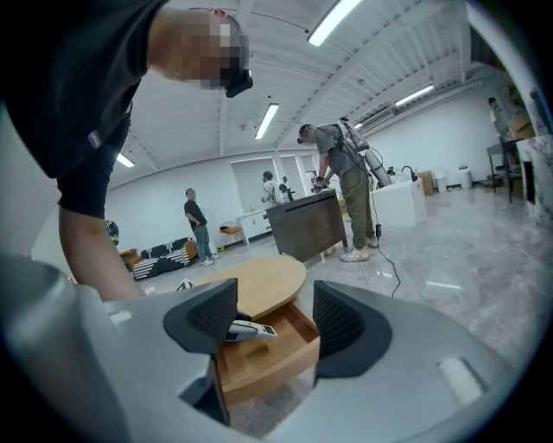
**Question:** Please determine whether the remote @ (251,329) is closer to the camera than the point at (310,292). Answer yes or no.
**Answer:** yes

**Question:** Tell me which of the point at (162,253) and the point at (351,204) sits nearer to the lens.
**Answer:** the point at (351,204)

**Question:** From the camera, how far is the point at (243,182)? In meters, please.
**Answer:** 3.95 meters

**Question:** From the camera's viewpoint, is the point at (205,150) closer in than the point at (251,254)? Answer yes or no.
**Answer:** no

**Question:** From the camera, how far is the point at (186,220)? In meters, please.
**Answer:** 3.21 meters

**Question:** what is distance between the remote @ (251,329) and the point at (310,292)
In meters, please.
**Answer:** 0.89 meters

